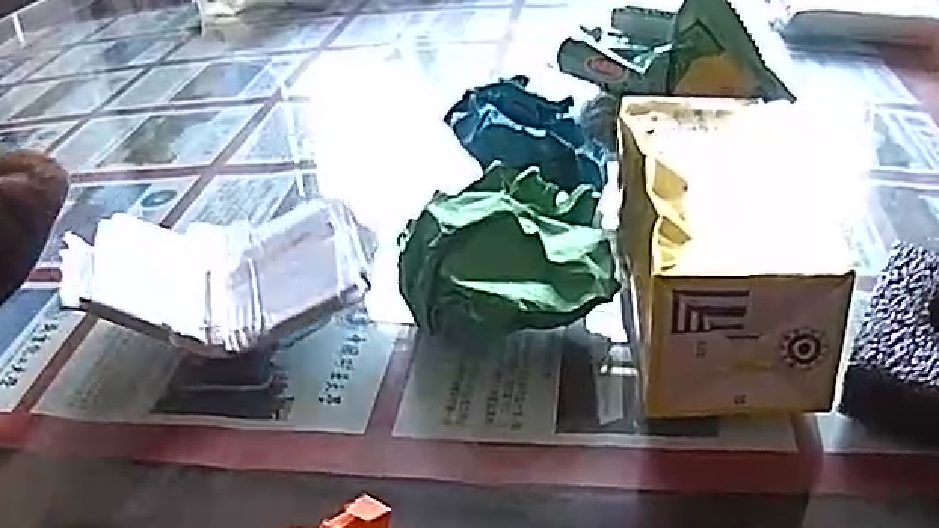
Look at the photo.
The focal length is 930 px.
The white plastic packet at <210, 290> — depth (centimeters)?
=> ~24.5 centimeters.
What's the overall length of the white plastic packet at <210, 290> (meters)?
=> ~0.079 meters.
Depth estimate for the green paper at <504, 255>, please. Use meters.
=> ~0.233 meters.
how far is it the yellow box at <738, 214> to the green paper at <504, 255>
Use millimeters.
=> ~60 millimeters.
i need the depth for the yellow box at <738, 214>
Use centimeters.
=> ~20.9 centimeters.
